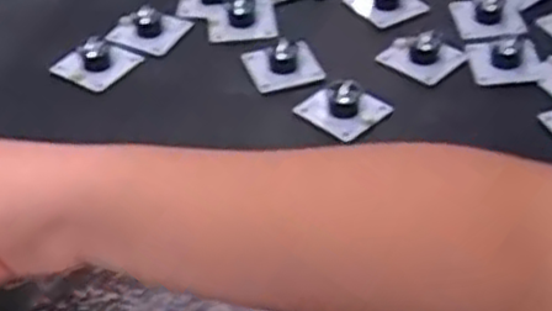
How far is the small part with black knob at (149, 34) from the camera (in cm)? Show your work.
Edge pixels: (105, 36), (194, 22)
Actual span ≈ 6.1 cm
Span in pixels = sqrt((194 - 105)^2 + (36 - 22)^2) = 90 px
Focal length ≈ 860 px
Distance from the camera = focal length * actual span / span in pixels = 860 * 6.1 / 90 = 58.3 cm
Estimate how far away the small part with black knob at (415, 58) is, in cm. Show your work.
Edge pixels: (375, 59), (466, 58)
Actual span ≈ 5.9 cm
Span in pixels = sqrt((466 - 375)^2 + (59 - 58)^2) = 91 px
Distance from the camera = focal length * actual span / span in pixels = 860 * 5.9 / 91 = 55.8 cm
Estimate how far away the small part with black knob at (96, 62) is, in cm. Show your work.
Edge pixels: (49, 71), (144, 58)
Actual span ≈ 6.2 cm
Span in pixels = sqrt((144 - 49)^2 + (71 - 58)^2) = 96 px
Distance from the camera = focal length * actual span / span in pixels = 860 * 6.2 / 96 = 55.5 cm
